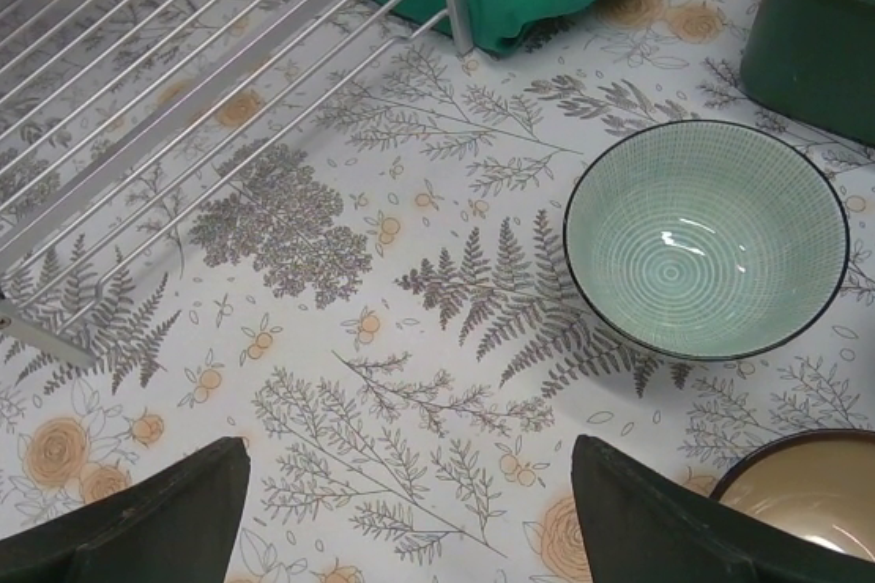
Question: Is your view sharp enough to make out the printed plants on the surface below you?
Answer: Yes, reasonably sharp

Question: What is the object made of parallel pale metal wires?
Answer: A wire rack

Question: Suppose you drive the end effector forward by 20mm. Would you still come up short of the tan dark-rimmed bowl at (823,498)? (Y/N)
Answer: Y

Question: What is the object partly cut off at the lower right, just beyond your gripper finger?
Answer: It is a tan bowl with a dark rim.

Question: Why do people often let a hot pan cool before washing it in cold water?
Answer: A sudden temperature change can warp or crack the pan.

